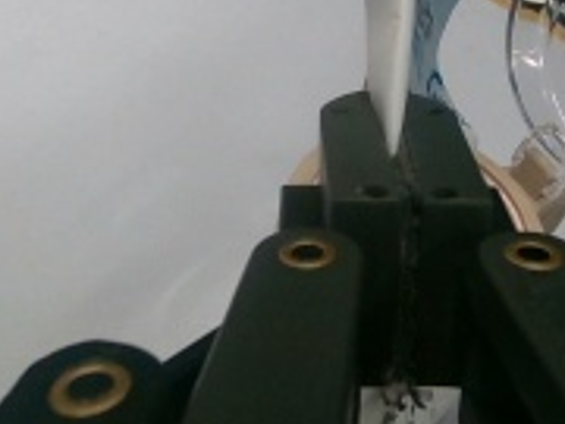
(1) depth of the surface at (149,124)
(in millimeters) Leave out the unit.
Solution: 332
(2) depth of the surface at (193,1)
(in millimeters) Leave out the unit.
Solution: 389
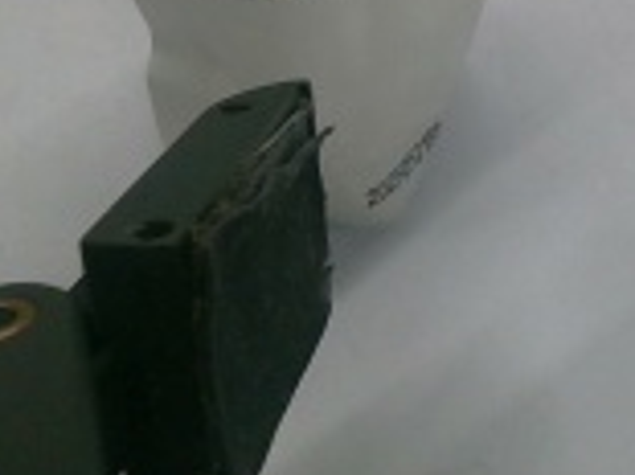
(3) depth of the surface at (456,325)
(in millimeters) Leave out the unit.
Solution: 142
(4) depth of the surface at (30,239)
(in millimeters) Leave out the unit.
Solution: 158
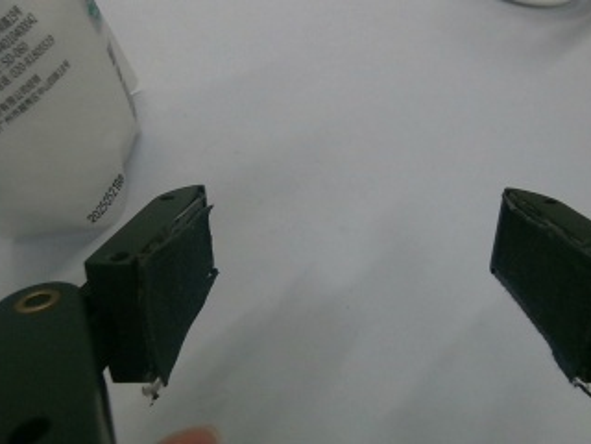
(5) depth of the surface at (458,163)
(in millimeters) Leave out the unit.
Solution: 173
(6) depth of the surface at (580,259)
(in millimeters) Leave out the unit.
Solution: 71
